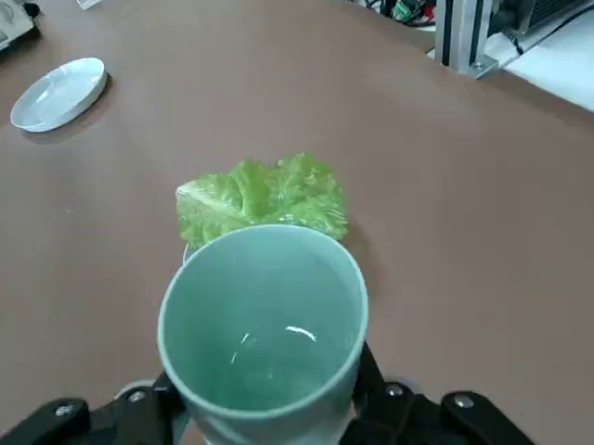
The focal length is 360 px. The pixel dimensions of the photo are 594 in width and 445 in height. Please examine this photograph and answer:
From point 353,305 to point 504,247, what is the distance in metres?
0.221

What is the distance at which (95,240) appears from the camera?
16.89 inches

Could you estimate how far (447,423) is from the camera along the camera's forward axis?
9.5cm

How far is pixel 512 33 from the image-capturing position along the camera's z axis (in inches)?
16.66

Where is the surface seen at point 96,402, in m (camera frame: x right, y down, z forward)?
(-0.179, 0.159, 0.316)

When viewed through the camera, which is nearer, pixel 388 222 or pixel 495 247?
pixel 495 247

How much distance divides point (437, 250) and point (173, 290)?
0.241m

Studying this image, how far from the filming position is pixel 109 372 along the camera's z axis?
12.97 inches

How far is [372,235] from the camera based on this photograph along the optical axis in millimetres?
331

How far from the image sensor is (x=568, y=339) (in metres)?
0.246

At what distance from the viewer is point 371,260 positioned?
318 mm

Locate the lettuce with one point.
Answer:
[264, 199]

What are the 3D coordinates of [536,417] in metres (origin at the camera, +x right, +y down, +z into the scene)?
(0.153, 0.124, 0.229)

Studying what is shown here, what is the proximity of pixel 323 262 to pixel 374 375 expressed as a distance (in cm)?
4.4

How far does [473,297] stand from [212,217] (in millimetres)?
227

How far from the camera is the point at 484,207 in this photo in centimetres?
31.6

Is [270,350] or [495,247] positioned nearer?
[270,350]

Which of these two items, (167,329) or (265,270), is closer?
(167,329)

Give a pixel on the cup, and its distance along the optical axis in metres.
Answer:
(264, 320), 0.168 metres
